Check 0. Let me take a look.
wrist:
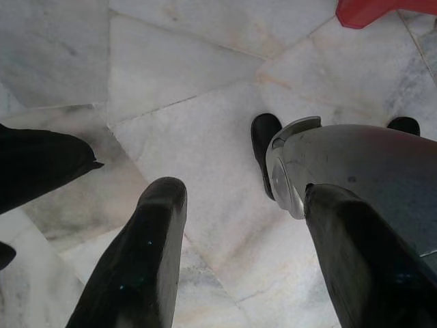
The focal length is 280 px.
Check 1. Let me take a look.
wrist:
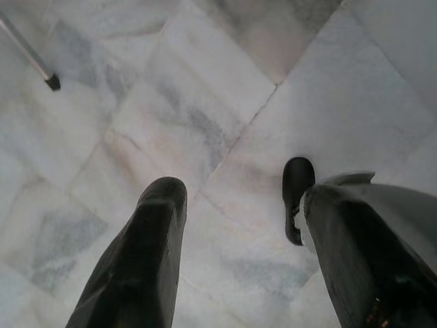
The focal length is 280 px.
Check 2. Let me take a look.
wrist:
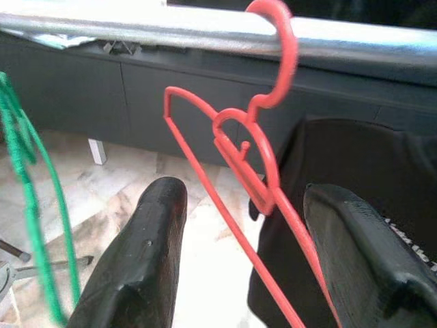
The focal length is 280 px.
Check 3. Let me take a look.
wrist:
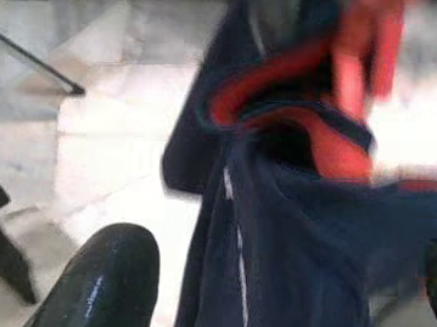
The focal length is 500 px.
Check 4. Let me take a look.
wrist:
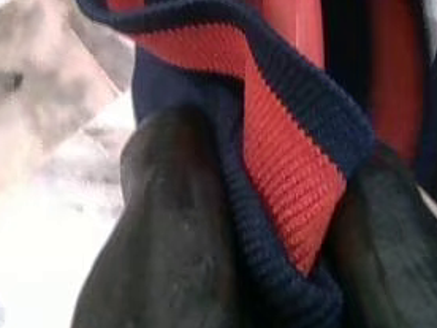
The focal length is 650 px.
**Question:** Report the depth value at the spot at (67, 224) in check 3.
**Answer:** 38.3 in

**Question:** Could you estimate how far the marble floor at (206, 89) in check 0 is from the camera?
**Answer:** 23.4 in

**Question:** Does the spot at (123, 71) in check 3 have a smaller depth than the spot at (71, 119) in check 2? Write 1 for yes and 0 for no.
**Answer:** 0

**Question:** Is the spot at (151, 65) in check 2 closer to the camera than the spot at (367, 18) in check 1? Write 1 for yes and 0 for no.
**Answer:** 0

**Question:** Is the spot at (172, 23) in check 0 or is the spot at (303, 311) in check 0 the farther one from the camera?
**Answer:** the spot at (303, 311) in check 0

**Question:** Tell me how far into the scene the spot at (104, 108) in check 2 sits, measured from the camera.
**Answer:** 35.8 in

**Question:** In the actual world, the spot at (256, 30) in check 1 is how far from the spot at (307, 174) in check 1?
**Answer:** 13.5 in

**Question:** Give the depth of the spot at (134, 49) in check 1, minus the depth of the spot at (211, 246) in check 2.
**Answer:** -11.6 in

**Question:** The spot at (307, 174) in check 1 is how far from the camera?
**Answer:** 23.4 in

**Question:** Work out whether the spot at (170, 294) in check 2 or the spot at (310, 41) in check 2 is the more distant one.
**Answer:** the spot at (310, 41) in check 2

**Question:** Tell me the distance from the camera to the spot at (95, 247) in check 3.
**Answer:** 3.4 in

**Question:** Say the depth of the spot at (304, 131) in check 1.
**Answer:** 24.4 in

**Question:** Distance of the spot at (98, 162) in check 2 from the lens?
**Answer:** 47.2 in

